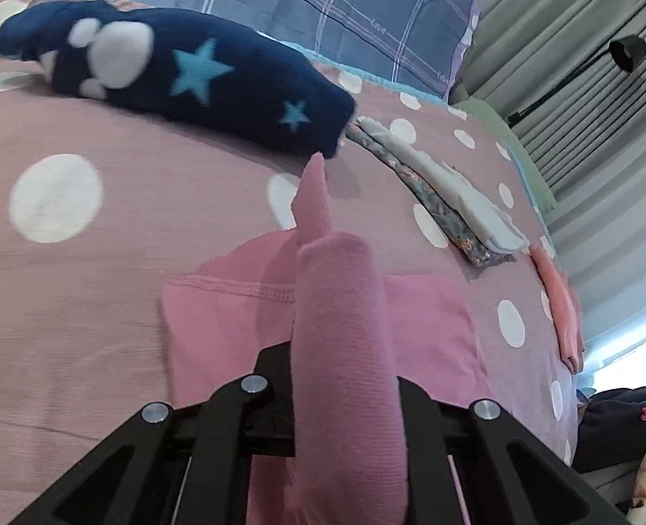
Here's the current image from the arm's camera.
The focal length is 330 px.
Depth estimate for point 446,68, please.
about 1.000 m
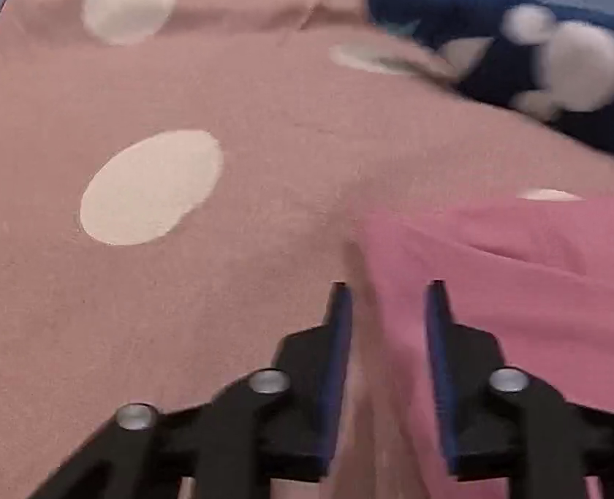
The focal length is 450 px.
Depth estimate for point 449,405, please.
about 0.080 m
